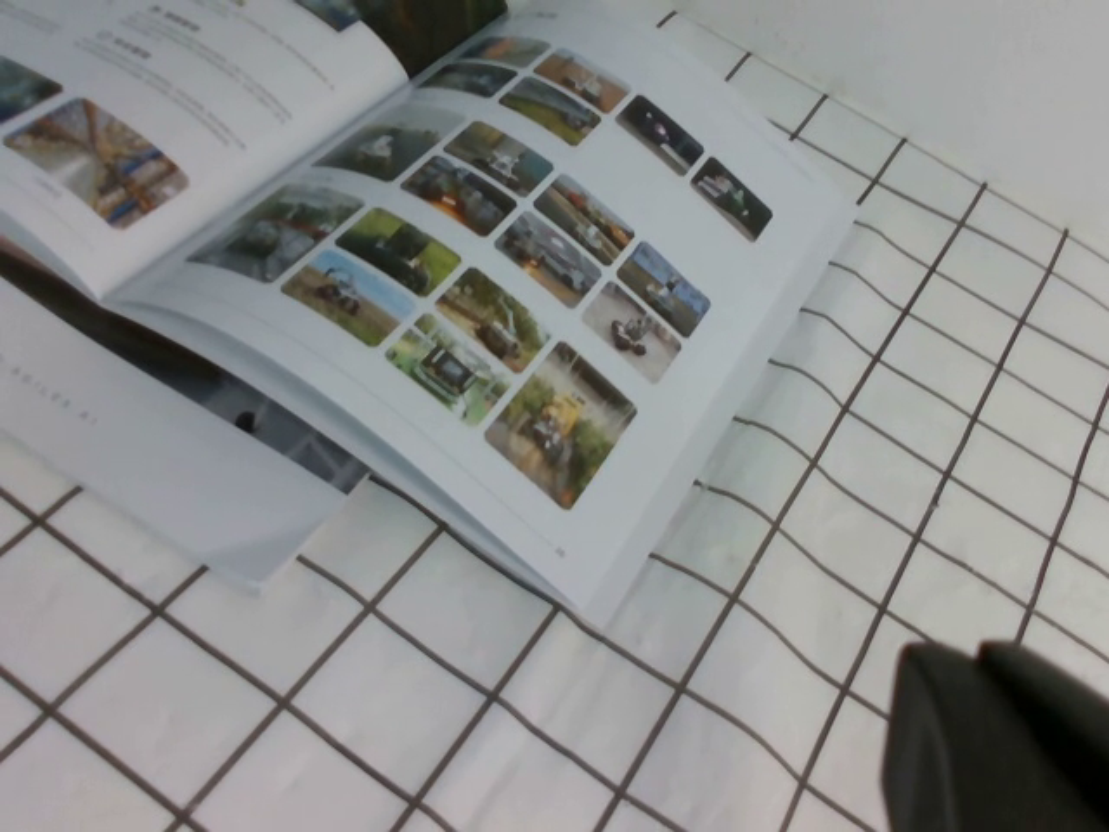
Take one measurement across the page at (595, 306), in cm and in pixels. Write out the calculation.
Actual span ≈ 19.5 cm
Edges: (340, 139), (737, 399)
Span in pixels = √((737 − 340)² + (399 − 139)²) = 475 px
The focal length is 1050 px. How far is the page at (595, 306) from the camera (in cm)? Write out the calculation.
Distance from the camera = focal length × actual span / span in pixels = 1050 × 19.5 / 475 = 43.1 cm
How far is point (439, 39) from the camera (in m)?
0.514
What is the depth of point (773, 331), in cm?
45.5
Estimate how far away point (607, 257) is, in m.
0.427
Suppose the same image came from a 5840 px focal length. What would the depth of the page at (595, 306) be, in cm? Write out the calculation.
Distance from the camera = focal length × actual span / span in pixels = 5840 × 19.5 / 475 = 239.7 cm
